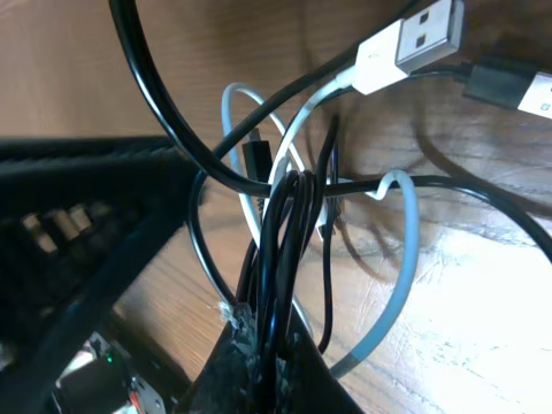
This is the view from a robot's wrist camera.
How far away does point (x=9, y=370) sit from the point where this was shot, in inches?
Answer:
3.2
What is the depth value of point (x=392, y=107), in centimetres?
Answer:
14.7
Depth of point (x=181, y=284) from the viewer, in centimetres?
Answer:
31.5
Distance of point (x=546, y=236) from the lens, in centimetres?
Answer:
12.3
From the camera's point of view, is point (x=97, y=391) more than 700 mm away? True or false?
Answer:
false
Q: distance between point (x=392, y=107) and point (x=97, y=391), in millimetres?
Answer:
408
